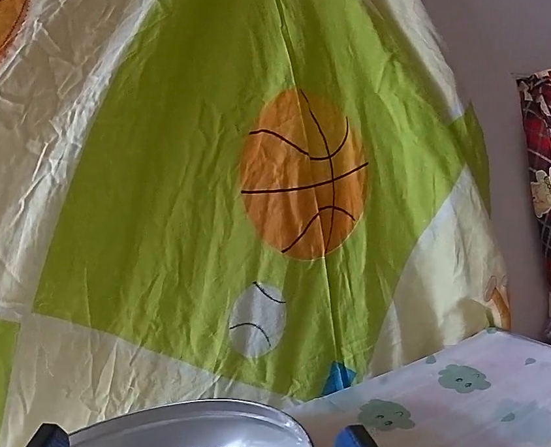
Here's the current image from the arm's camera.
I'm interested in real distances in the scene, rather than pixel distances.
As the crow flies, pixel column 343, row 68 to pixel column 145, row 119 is 21.2 centimetres.
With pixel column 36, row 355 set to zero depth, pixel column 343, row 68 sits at 8.6 centimetres.
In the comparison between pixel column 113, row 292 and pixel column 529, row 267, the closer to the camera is pixel column 113, row 292.
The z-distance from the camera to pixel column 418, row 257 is 41.7 centimetres.
